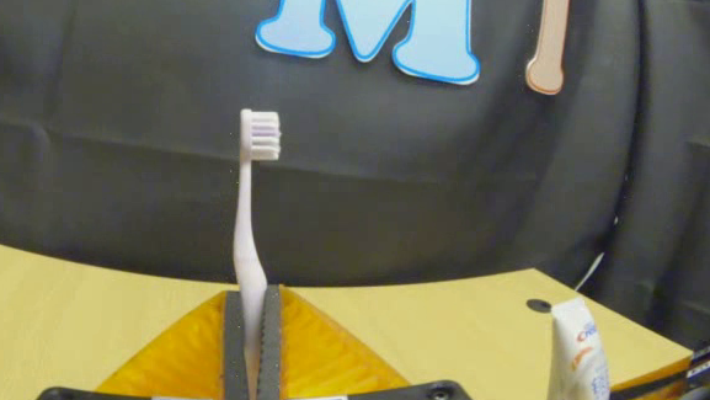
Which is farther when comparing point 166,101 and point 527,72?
point 527,72

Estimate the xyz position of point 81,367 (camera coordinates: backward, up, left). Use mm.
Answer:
(-286, -206, 236)

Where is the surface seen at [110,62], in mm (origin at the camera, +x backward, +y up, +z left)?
(-476, 229, 367)

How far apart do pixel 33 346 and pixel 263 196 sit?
43.8 cm

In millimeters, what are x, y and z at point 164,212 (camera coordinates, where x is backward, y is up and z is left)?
(-599, -33, 310)

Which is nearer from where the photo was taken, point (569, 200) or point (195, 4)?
point (195, 4)

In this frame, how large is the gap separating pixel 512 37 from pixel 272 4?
20.11 inches

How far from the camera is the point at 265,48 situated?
573 millimetres

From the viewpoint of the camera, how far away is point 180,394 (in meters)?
0.08

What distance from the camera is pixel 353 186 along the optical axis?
700 millimetres

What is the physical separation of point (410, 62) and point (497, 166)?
12.00 inches

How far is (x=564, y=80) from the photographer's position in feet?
2.45

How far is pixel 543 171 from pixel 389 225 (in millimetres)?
351

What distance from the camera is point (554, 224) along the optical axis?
0.78m

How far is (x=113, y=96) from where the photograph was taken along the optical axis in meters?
0.50

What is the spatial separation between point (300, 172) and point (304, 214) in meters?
0.09

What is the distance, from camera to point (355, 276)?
0.77m

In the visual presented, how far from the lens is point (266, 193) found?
63.7 cm

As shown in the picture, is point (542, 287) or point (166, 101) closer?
point (166, 101)

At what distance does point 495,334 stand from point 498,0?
69.4 cm

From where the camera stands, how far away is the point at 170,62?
520mm
